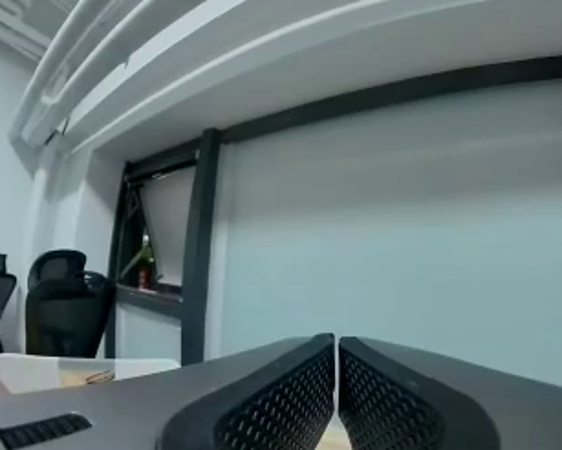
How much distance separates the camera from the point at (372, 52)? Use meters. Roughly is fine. 0.75 meters.
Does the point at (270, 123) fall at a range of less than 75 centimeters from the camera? No.
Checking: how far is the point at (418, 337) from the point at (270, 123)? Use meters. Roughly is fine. 1.04 meters.
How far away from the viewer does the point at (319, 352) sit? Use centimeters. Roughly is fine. 10 centimeters.
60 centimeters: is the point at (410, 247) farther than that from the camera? Yes.
